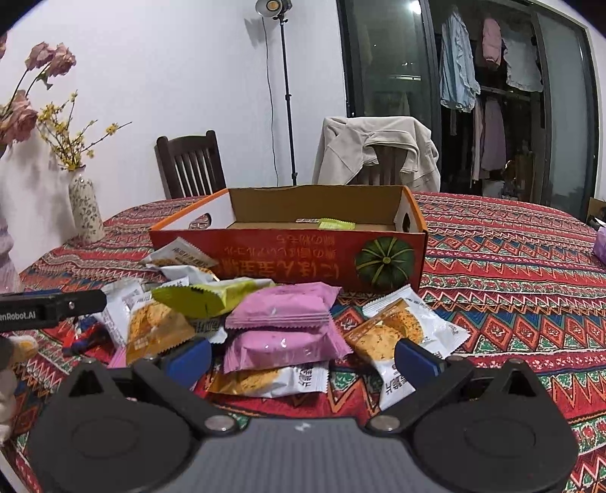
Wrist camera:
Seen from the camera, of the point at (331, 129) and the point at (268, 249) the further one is the point at (331, 129).
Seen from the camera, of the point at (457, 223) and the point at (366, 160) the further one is the point at (366, 160).
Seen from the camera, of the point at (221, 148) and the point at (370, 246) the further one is the point at (221, 148).
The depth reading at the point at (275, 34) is 54.9 inches.
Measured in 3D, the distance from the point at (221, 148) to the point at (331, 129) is 22.0 inches.
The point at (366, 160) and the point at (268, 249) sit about 40.6 inches from each other.
